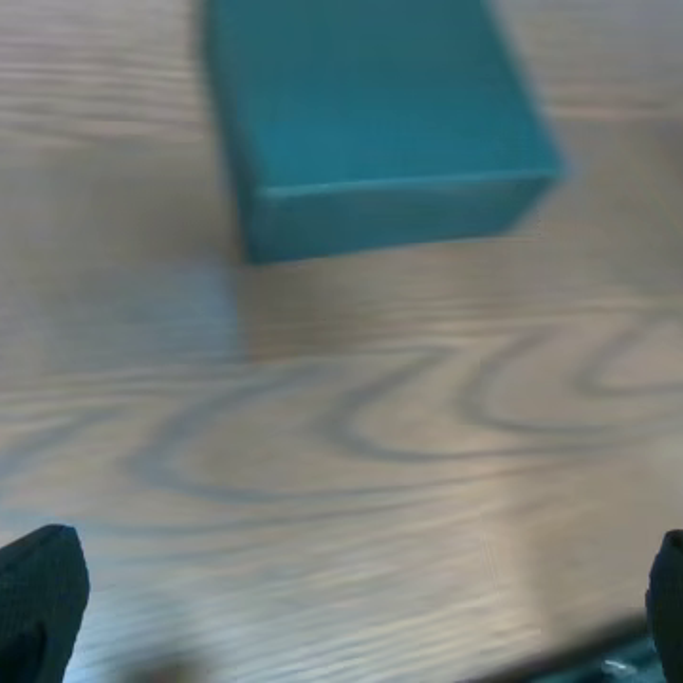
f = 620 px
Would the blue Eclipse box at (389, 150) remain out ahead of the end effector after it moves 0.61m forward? no
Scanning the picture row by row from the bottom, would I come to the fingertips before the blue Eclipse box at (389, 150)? yes
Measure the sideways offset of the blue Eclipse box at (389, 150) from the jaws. right: 0.016m
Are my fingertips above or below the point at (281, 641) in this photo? above
